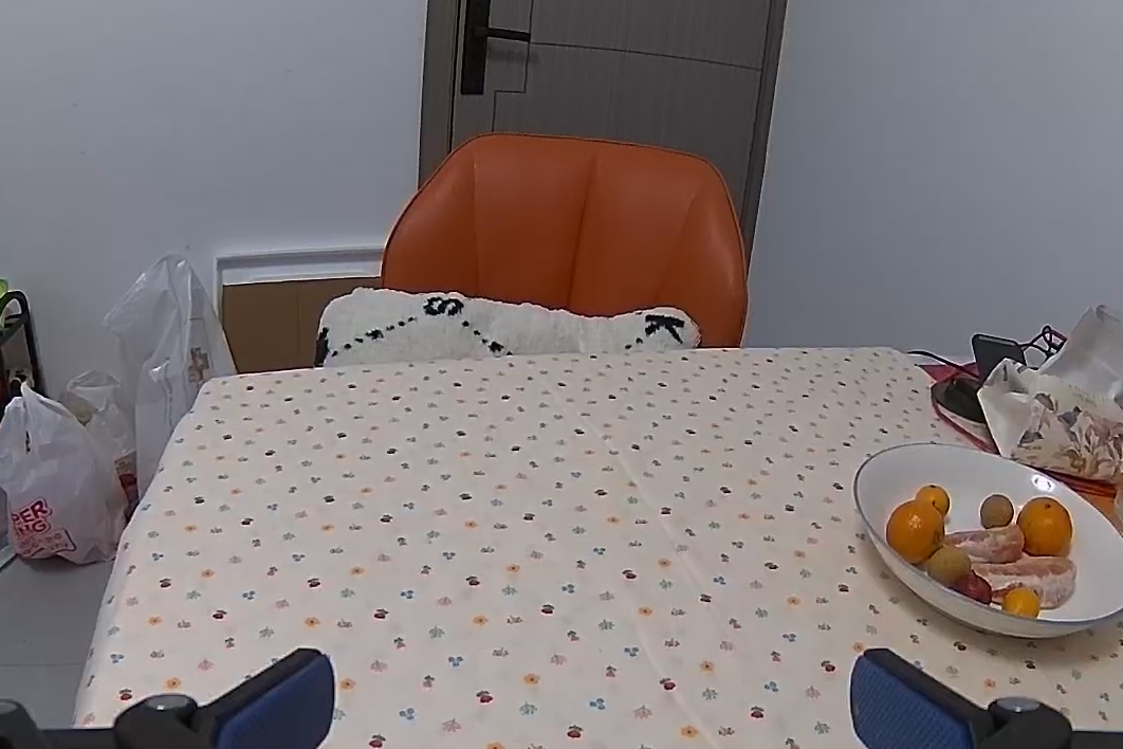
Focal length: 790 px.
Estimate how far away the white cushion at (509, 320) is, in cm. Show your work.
Actual size ≈ 46.1 cm
Opposite edges: (319, 329), (686, 313)
Apparent size = √((686 − 319)² + (329 − 313)²) = 367 px
Depth = focal length × actual size ÷ apparent size = 790 × 46.1 ÷ 367 = 99.2 cm
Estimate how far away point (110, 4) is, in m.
1.281
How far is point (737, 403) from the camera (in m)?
0.672
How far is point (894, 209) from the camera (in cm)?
149.1
